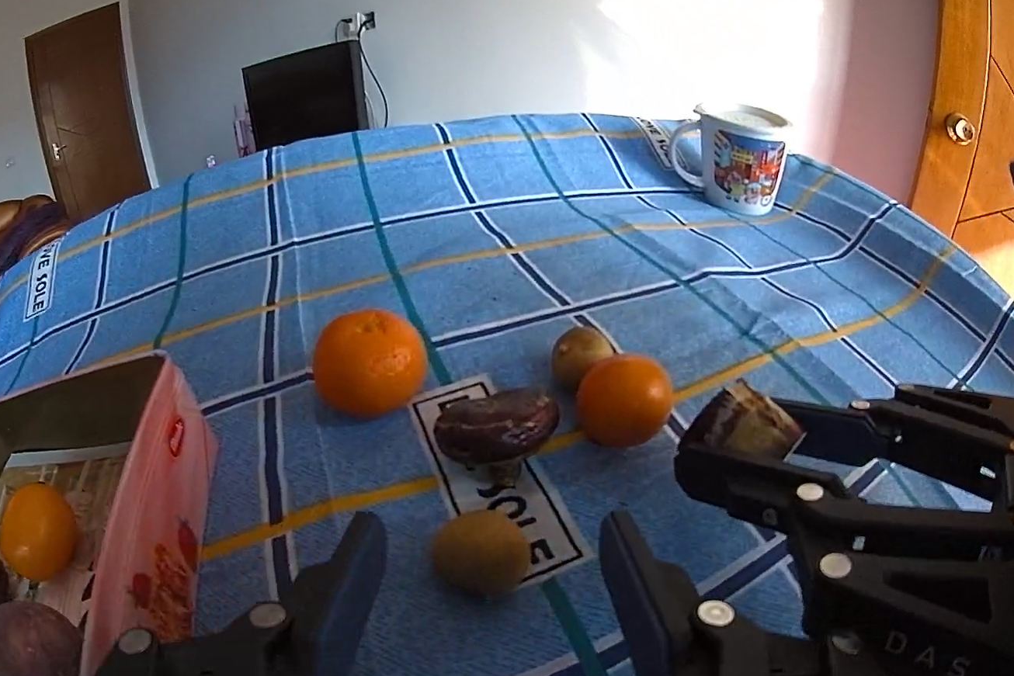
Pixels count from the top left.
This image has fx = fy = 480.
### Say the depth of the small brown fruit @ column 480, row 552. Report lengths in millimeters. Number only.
124

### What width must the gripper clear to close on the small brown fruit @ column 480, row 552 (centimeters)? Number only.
2.8

